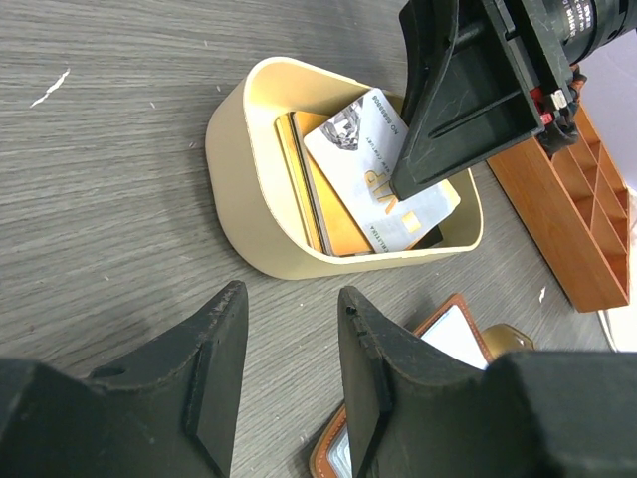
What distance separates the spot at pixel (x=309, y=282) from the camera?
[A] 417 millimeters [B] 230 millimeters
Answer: B
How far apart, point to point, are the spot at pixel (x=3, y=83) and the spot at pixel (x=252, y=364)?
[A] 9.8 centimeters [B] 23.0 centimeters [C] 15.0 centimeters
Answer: C
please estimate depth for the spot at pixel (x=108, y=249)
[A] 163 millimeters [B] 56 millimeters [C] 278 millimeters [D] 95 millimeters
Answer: A
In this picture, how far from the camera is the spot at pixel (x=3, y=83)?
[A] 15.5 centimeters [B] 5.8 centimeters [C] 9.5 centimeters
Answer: A
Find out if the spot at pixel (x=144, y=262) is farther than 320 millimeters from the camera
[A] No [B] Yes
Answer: A
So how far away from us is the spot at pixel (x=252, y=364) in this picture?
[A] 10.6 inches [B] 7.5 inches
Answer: B
